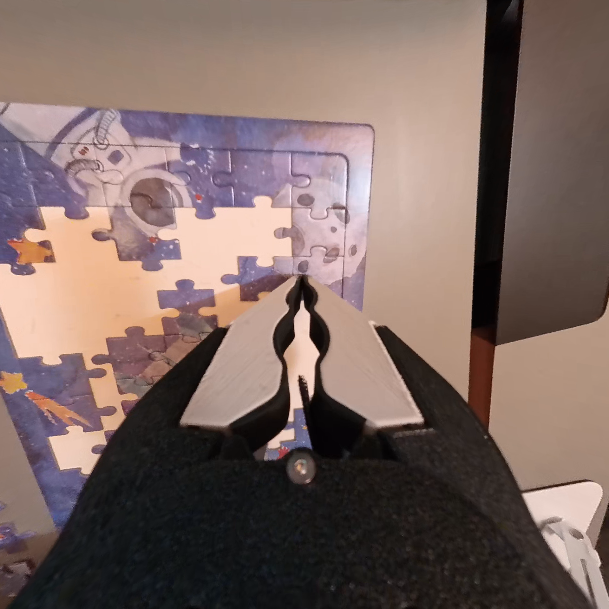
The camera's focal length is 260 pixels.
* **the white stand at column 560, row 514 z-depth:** 0.266 m
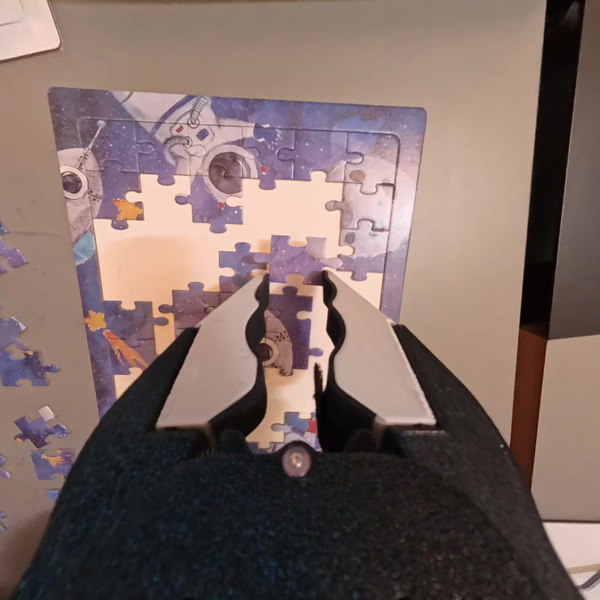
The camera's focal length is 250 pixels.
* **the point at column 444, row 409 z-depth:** 0.065 m
